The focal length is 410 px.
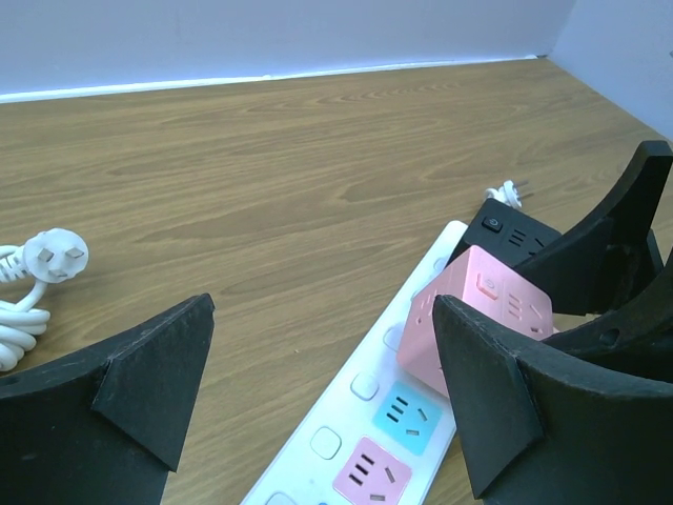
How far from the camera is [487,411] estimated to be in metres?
0.10

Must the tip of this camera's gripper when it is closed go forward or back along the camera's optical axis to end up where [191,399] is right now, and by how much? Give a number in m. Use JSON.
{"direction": "back", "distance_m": 0.021}

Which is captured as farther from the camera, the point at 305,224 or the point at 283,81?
the point at 283,81

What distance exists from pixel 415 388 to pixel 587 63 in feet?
2.45

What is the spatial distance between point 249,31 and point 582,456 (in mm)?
555

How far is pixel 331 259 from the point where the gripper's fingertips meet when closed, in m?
0.21

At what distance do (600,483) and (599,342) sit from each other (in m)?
0.12

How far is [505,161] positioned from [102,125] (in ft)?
1.49

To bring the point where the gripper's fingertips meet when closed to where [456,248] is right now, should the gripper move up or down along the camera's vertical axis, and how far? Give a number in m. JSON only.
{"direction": "up", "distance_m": 0.023}

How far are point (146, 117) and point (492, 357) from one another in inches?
18.16

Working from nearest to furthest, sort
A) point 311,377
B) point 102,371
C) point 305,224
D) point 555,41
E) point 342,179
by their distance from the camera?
1. point 102,371
2. point 311,377
3. point 305,224
4. point 342,179
5. point 555,41

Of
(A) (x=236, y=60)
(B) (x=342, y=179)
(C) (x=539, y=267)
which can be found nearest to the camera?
(C) (x=539, y=267)

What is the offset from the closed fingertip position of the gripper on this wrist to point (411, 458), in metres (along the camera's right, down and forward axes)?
(0.047, 0.096, 0.081)

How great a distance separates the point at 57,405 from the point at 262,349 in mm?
226

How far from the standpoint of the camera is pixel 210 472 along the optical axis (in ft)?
0.77

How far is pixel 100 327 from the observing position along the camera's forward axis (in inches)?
11.08

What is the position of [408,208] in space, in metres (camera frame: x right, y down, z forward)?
(0.069, -0.050, 0.414)

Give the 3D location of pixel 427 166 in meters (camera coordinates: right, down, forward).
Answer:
(0.100, -0.104, 0.465)

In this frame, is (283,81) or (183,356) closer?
(183,356)

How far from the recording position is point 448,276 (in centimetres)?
23.5

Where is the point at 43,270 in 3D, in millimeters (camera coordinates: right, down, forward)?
(-184, 8, 254)

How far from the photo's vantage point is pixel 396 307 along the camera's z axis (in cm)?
29.6

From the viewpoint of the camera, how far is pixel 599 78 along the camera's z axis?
71.1 centimetres

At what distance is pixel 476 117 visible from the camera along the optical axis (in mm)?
560

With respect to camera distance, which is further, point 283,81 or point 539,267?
point 283,81

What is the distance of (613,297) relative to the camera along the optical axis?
8.89 inches

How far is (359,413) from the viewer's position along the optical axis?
0.794ft
